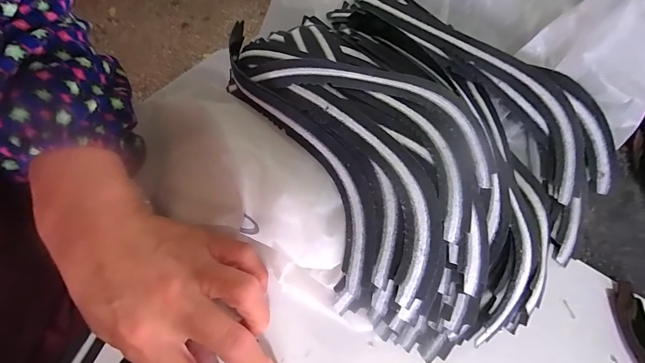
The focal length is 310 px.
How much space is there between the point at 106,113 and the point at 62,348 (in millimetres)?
251

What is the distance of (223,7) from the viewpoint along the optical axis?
125.7 centimetres

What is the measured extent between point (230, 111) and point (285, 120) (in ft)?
0.137

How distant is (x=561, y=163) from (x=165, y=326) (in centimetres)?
24.7

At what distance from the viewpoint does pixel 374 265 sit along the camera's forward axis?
167 millimetres

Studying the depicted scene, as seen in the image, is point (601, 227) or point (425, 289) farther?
point (601, 227)

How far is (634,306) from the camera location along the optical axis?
0.611 ft

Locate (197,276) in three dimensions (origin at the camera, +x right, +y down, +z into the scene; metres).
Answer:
(-0.068, 0.051, 0.171)

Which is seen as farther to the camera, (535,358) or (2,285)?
(2,285)

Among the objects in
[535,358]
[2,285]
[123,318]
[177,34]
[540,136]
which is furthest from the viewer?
[177,34]

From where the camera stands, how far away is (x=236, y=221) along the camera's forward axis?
0.192 meters

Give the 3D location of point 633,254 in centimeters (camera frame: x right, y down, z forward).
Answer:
(19.3, 4.5, 19.5)

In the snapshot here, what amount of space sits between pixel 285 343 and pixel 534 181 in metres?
0.187

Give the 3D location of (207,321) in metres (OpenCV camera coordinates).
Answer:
(-0.058, 0.071, 0.160)

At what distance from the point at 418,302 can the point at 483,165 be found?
0.085 meters

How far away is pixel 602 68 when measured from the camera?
192 millimetres

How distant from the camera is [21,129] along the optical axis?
0.189m

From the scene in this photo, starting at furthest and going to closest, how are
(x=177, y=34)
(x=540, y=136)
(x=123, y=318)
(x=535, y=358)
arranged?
(x=177, y=34) → (x=540, y=136) → (x=535, y=358) → (x=123, y=318)

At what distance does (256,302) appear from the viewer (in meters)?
0.168

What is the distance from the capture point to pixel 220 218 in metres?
0.197

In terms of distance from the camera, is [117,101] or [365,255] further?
[117,101]

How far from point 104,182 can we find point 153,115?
0.077m

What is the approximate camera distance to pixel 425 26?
0.235 metres
